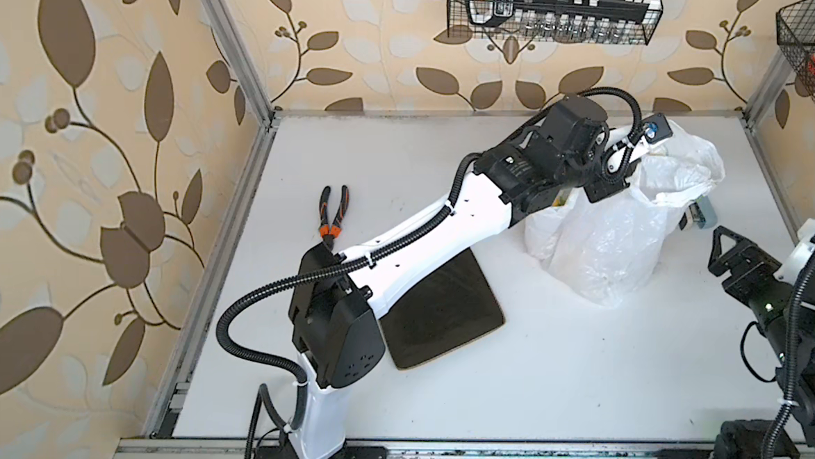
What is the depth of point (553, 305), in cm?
92.9
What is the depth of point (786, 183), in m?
1.155
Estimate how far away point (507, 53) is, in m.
1.138
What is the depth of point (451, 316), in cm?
90.7
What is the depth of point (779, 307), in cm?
60.1
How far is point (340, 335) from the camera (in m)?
0.463
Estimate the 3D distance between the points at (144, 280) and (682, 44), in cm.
112.8
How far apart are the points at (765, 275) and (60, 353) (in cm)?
91.2
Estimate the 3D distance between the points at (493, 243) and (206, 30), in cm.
72.6
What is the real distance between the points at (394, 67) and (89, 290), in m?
0.698
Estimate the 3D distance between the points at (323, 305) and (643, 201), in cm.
46.1
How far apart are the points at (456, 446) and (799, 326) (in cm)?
51.4
